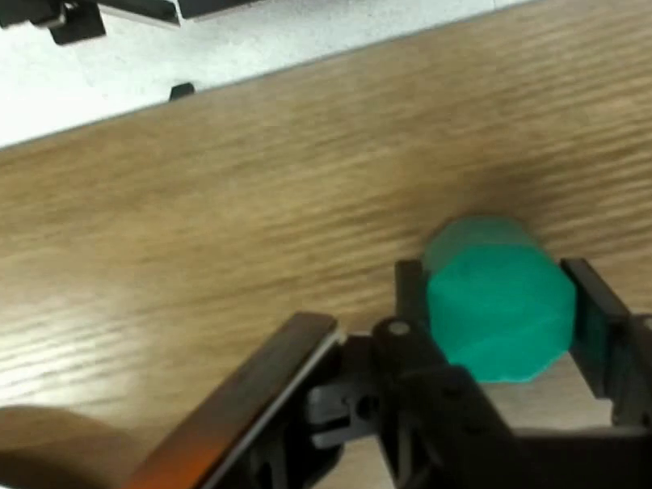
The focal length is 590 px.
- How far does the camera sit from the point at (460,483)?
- Maybe 7.6 cm.
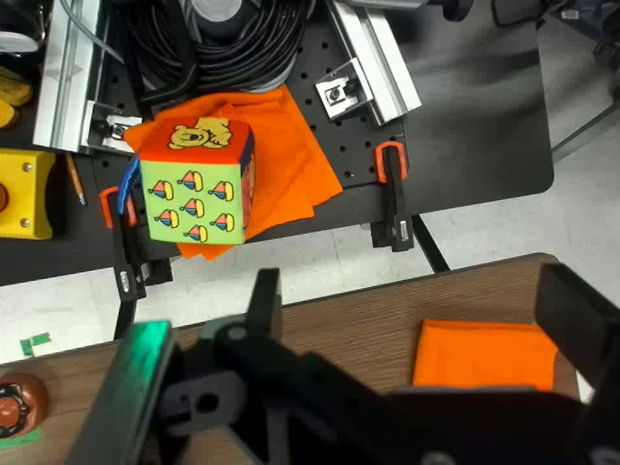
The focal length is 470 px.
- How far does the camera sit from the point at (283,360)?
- Maybe 9.8 cm.
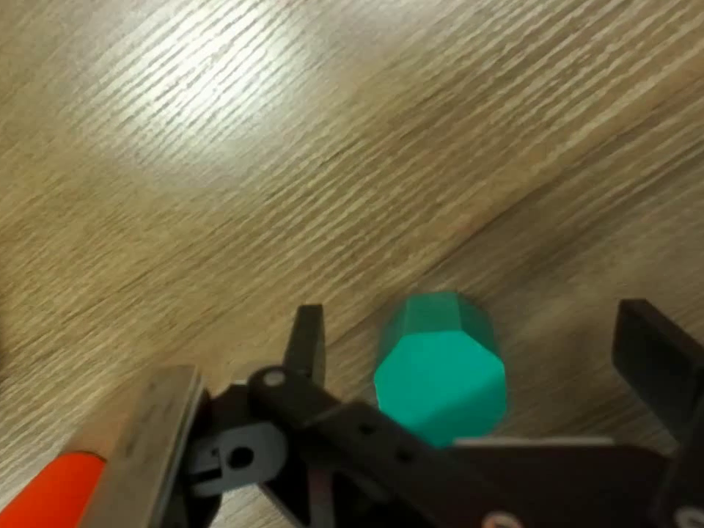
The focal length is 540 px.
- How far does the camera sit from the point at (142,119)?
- Maybe 19.6 cm.
